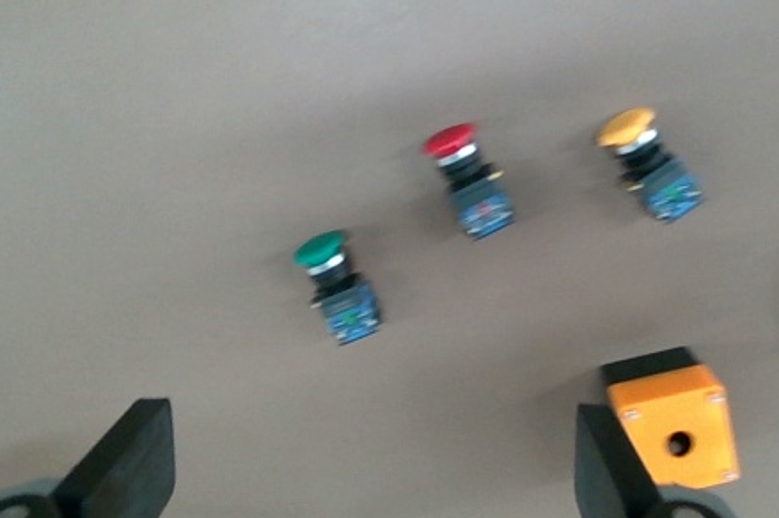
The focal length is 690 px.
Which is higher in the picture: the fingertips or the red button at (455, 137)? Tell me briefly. In the picture, the red button at (455, 137) appears higher than the fingertips.
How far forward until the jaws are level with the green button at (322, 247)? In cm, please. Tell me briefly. About 33.6 centimeters along the axis.
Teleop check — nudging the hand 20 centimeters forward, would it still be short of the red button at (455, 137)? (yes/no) Yes
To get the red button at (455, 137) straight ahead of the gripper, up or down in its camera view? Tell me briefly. It's up.
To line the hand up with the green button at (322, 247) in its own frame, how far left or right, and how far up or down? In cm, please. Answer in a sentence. Move the gripper 6.2 centimeters to the left and 3.5 centimeters down.
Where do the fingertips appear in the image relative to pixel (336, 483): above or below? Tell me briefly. In the image, the fingertips are above pixel (336, 483).
